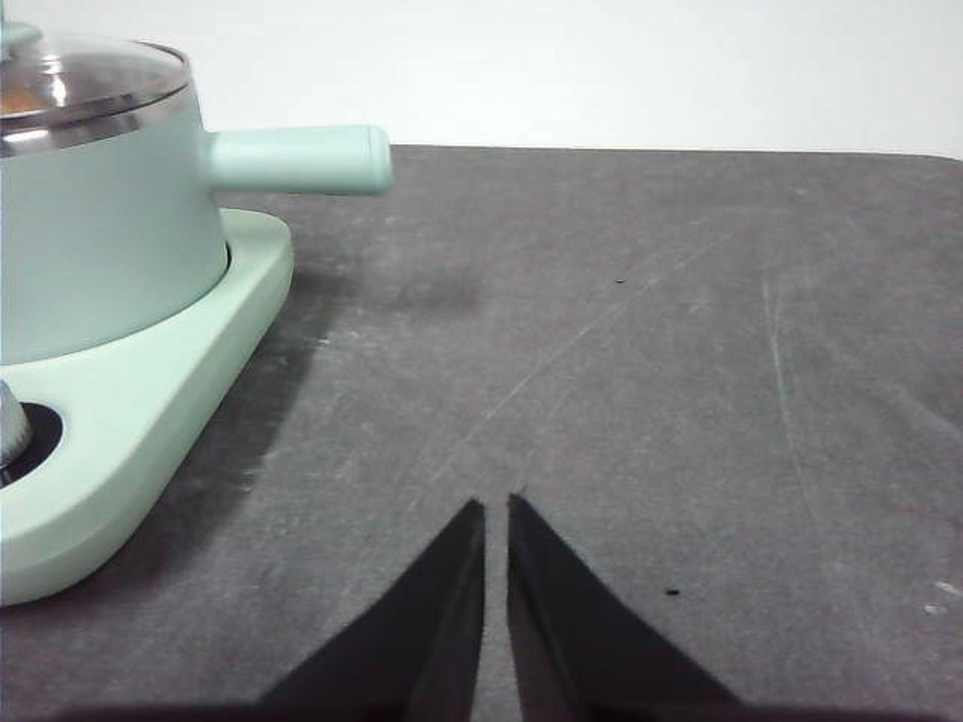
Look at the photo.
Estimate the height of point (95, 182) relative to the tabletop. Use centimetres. Measured up from the tabletop, point (95, 182) is at 12.1 centimeters.
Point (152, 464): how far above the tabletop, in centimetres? Measured up from the tabletop, point (152, 464) is at 4.3 centimeters.
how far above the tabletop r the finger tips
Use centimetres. The fingertips are 11.7 centimeters off the tabletop.
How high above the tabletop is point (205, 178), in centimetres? Measured up from the tabletop, point (205, 178) is at 10.6 centimeters.
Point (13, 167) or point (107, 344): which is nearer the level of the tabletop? Of point (13, 167) and point (107, 344), point (107, 344) is lower.
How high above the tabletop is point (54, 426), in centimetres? Point (54, 426) is 5.6 centimeters above the tabletop.
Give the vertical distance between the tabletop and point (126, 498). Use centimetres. Measured up from the tabletop, point (126, 498) is at 4.3 centimeters.
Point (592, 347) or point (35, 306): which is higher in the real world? The one that's higher is point (35, 306).
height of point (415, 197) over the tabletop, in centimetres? Point (415, 197) is 0.0 centimeters above the tabletop.
